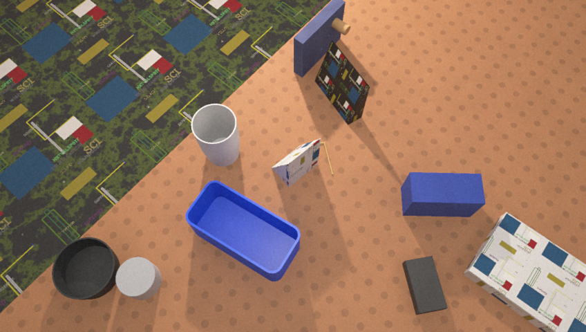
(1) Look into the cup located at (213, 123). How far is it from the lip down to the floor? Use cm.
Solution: 10.7 centimeters
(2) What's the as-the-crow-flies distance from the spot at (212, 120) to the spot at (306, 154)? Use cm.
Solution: 18.0 centimeters
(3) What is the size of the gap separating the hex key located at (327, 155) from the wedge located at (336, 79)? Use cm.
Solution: 5.6 centimeters
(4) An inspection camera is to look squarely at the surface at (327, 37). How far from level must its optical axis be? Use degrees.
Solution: 0°
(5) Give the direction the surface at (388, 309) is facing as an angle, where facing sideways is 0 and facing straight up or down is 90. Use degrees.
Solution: 90°
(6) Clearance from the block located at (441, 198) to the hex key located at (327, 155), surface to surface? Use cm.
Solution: 12.1 centimeters
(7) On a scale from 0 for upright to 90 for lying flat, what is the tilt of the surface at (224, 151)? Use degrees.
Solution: 2°
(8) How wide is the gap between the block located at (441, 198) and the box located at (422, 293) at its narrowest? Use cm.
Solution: 7.4 centimeters
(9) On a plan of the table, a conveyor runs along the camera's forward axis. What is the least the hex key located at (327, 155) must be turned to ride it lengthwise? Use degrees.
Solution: 12°
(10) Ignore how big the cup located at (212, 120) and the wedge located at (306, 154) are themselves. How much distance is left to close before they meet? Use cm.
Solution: 6.4 centimeters
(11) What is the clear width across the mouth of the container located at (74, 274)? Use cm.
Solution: 9.2 centimeters
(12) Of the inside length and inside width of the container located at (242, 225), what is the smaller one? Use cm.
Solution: 7.6 centimeters
